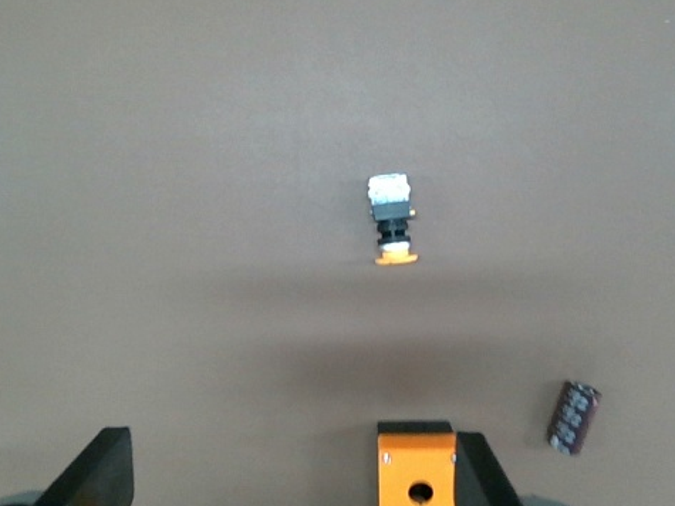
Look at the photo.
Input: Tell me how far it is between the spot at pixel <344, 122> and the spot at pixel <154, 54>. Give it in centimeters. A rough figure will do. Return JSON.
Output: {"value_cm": 19}
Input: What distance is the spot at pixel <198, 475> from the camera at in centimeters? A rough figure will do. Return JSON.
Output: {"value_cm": 55}
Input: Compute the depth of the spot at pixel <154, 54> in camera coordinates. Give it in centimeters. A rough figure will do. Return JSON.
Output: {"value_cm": 50}
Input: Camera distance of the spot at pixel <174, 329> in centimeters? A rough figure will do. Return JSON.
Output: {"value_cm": 53}
